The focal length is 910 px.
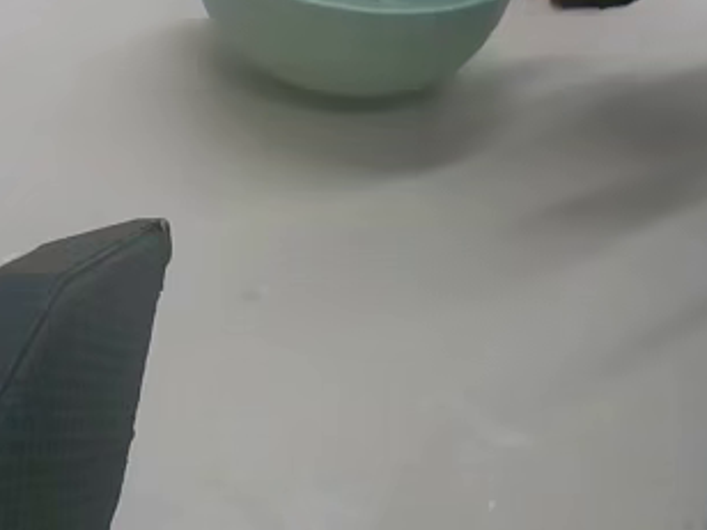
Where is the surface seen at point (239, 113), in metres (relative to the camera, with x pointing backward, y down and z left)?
(-0.327, -0.055, 0.041)

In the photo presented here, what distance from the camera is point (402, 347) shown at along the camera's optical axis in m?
0.256

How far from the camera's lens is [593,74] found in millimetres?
380

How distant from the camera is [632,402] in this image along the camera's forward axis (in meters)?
0.251

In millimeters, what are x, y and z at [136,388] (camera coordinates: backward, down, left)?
(-94, 12, 22)

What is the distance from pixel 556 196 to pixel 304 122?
94 mm

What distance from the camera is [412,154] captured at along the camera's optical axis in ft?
1.054

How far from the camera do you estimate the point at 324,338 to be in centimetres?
25.4

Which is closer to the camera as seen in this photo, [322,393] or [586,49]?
[322,393]

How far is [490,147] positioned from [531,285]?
70 mm

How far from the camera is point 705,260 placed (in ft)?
0.989

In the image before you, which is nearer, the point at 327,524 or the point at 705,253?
the point at 327,524

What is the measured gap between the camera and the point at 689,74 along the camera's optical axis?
394 millimetres

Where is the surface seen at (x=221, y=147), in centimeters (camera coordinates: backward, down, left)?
(-31.1, -4.0, 4.5)

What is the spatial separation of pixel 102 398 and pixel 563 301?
21.4 cm

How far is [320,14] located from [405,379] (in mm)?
126

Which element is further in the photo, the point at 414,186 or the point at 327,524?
the point at 414,186

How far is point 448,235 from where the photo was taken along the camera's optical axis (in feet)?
0.963

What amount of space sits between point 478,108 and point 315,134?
6.8cm

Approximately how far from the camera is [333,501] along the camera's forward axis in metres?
0.217

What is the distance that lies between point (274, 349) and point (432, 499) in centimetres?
5.9
